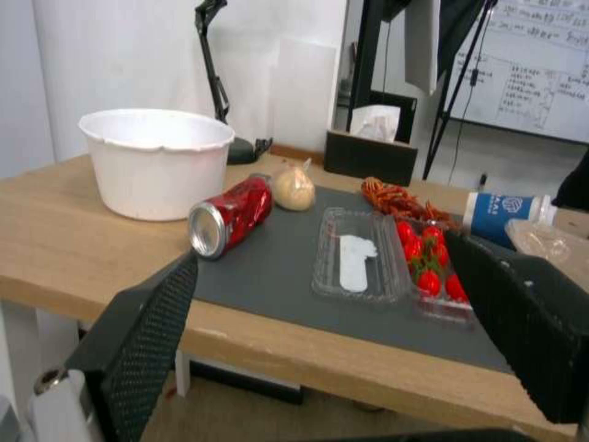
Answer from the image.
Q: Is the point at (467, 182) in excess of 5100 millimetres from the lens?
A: Nope
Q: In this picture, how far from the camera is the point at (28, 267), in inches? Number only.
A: 12.9
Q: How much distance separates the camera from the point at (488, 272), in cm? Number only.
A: 9.7
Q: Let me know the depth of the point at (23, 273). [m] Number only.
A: 0.319
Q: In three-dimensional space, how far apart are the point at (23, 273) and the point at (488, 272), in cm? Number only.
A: 42.2
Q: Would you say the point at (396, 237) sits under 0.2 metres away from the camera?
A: Nope
